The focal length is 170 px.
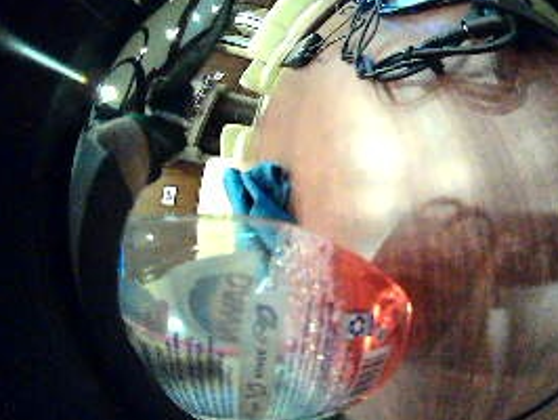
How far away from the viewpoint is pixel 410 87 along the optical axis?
75mm

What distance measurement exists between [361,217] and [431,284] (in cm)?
7.1

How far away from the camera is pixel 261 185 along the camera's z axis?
0.821 ft

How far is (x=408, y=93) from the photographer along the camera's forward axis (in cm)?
7.8

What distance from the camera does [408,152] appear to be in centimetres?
8.2

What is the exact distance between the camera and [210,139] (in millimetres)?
3202

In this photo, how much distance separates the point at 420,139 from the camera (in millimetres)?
73

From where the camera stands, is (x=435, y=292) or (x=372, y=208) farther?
(x=372, y=208)

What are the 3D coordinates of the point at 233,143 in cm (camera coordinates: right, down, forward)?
(-49.7, -64.8, 167.6)

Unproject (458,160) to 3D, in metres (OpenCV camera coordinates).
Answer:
(0.091, -0.027, 0.051)

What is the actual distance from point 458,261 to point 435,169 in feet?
0.181

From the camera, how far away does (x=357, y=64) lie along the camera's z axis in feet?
0.353

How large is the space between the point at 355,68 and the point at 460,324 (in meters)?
0.211

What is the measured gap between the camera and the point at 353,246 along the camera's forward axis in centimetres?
12.5

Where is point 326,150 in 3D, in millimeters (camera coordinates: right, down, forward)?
(47, -63, 168)

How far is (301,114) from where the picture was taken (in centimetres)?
23.9

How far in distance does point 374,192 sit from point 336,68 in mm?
185

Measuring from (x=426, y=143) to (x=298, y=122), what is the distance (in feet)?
0.666

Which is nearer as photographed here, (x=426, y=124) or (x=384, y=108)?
(x=426, y=124)

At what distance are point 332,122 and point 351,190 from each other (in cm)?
8.4

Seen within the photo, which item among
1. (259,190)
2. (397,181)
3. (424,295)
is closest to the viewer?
(424,295)

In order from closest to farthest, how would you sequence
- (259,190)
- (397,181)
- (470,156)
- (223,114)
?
(470,156) → (397,181) → (259,190) → (223,114)

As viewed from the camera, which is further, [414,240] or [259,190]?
[259,190]
